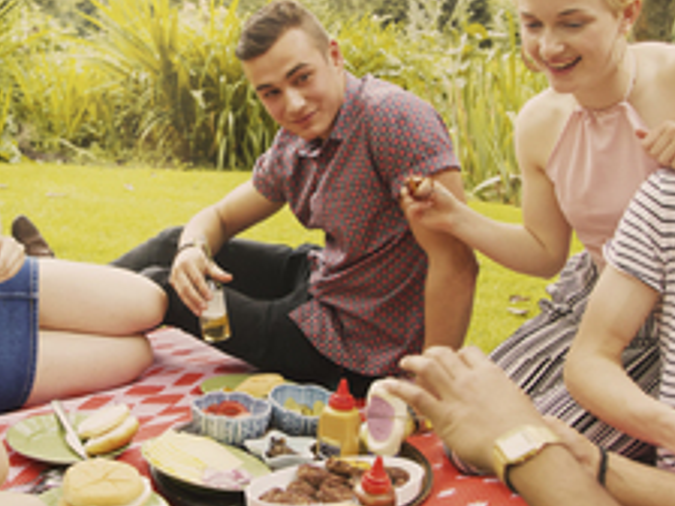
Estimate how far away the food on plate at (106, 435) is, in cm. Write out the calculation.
Edges: (83, 442), (138, 425)
Actual size ~ 18.5 cm
Size in pixels = sqrt((138 - 83)**2 + (442 - 425)**2) = 58 px
Focal length ~ 820 px
Distance = focal length * actual size / size in pixels = 820 * 18.5 / 58 = 261.6 cm
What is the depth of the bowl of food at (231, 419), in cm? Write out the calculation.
Edges: (192, 419), (270, 419)
Actual size ~ 25.2 cm
Size in pixels = 270 - 192 = 78 px
Distance = focal length * actual size / size in pixels = 820 * 25.2 / 78 = 264.9 cm
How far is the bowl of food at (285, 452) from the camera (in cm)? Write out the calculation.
Edges: (252, 454), (316, 440)
Actual size ~ 20.2 cm
Size in pixels = sqrt((316 - 252)**2 + (454 - 440)**2) = 66 px
Distance = focal length * actual size / size in pixels = 820 * 20.2 / 66 = 251.0 cm
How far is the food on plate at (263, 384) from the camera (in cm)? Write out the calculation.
Edges: (239, 383), (285, 383)
Actual size ~ 16.9 cm
Size in pixels = 285 - 239 = 46 px
Distance = focal length * actual size / size in pixels = 820 * 16.9 / 46 = 301.3 cm
